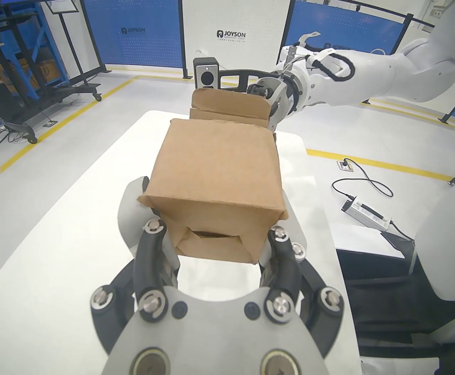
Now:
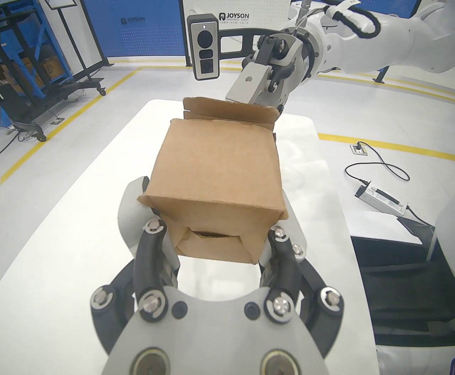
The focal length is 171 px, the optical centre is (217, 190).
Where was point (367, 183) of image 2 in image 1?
[353, 198]
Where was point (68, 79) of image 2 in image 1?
[64, 83]
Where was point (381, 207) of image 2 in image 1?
[366, 221]
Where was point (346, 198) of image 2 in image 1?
[333, 212]
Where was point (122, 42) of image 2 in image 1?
[121, 50]
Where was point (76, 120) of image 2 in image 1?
[69, 123]
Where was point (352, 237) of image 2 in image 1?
[337, 250]
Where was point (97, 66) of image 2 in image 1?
[94, 71]
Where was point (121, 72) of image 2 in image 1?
[118, 79]
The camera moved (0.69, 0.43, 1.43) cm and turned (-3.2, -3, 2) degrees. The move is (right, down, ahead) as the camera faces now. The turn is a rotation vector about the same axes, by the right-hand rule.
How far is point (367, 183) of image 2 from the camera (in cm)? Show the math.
Same point in image 1: (353, 198)
Lens distortion: too large to triangulate
Depth by eye ≈ 109.5 cm
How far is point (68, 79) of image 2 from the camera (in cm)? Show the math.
Same point in image 1: (64, 83)
Lens distortion: too large to triangulate
Depth by eye ≈ 217.3 cm
